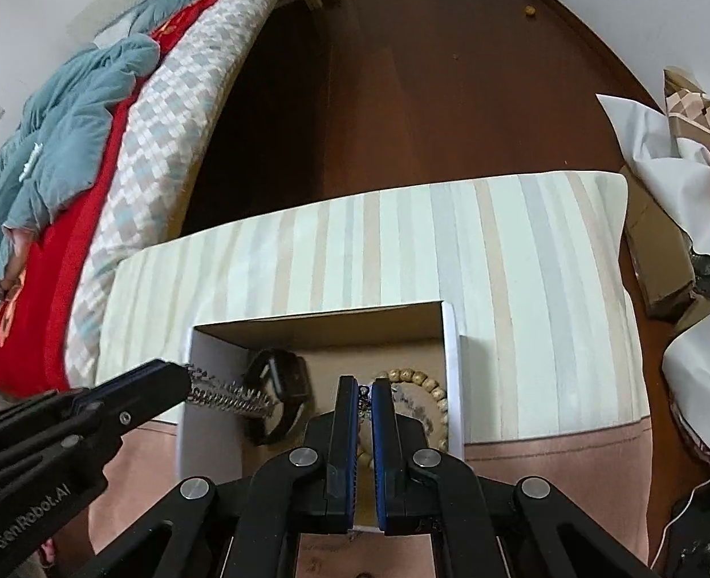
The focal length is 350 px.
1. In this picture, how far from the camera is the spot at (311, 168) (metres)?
Roughly 1.003m
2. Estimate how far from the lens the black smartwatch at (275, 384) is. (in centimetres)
Roughly 23.7cm
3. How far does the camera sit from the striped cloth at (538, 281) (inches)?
Roughly 9.2in
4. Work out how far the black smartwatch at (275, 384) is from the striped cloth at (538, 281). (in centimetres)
Roughly 20.3cm
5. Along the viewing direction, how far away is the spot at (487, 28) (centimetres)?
Roughly 102.8cm
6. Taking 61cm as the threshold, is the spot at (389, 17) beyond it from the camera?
Yes
